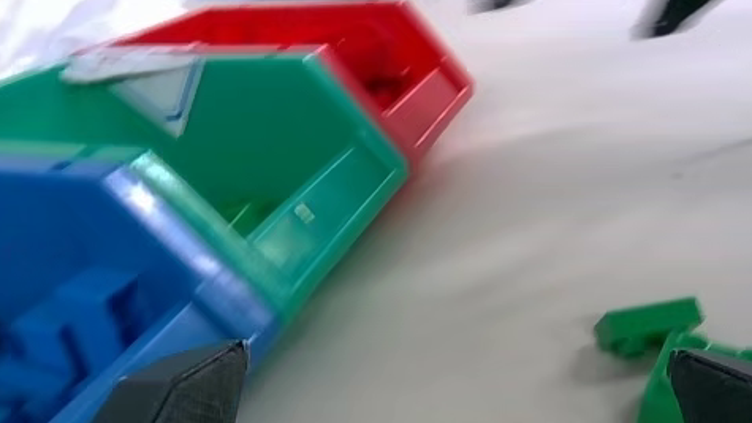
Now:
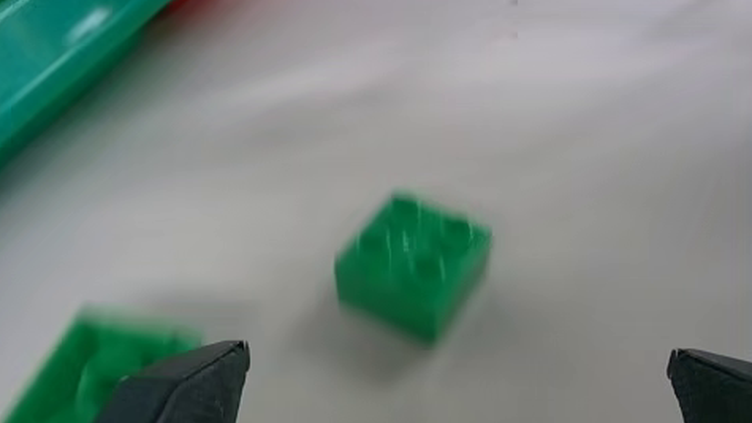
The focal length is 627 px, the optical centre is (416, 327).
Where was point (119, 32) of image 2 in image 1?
[365, 219]
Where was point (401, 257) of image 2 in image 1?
hidden
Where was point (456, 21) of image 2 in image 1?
[631, 194]
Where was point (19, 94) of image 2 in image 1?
[305, 272]
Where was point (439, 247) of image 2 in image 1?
hidden
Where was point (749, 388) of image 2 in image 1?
on the gripper
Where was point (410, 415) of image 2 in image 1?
out of view
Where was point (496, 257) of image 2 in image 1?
out of view
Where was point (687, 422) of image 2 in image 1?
on the gripper
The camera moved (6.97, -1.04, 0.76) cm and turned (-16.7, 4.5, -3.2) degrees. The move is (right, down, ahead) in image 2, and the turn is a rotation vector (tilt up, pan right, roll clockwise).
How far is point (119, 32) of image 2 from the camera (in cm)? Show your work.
Same point in image 1: (365, 219)
Lens distortion: small
Without the rotation = (365, 219) rotated by (16.7, -4.5, 3.2) degrees = (319, 8)
Shift in x = 319 − 119 = 200 px
Pixels from centre = 319 − 416 = -97 px
Depth = (focal length × move right − pixels from centre × move ahead) / shift = (627 × 6.97 − (-97) × 0.76) / 200 = (4370.19 − (-73.72)) / 200 = 4443.91 / 200 = 22.2 cm
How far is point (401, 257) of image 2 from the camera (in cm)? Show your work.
Same point in image 1: hidden, so can't triangulate
Depth by eye ≈ 16.6 cm
